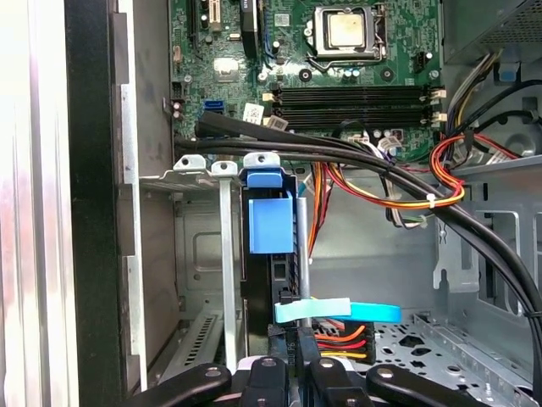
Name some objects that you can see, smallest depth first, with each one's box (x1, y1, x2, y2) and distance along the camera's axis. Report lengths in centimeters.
1. multicolored wire bundle: [315, 320, 367, 360], 17.1 cm
2. black cable bundle: [177, 122, 542, 403], 23.2 cm
3. multicolored wire bundle: [429, 134, 517, 198], 26.5 cm
4. black cable bundle: [447, 80, 542, 137], 29.0 cm
5. multicolored wire bundle: [446, 51, 502, 135], 29.8 cm
6. black memory slot: [274, 95, 424, 109], 29.9 cm
7. computer processor: [304, 5, 386, 61], 30.0 cm
8. green motherboard: [170, 0, 440, 160], 30.1 cm
9. black memory slot: [280, 86, 428, 95], 30.3 cm

